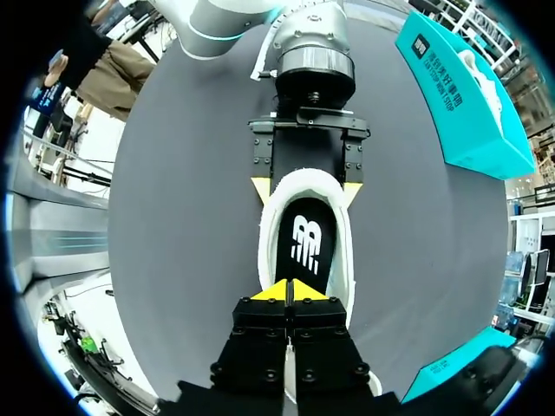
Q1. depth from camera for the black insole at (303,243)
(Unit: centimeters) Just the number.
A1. 18.5

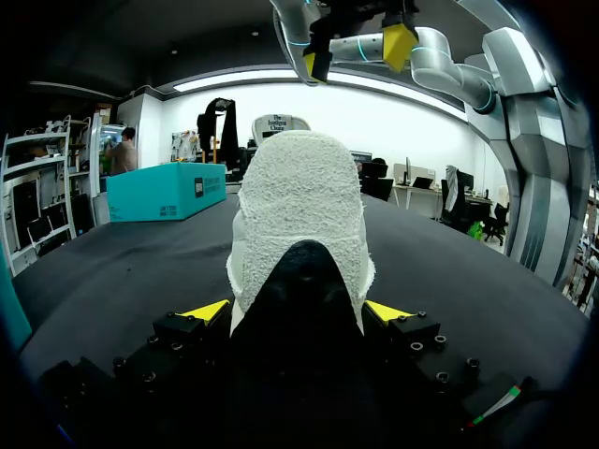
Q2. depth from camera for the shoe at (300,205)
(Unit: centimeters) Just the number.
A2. 8.5

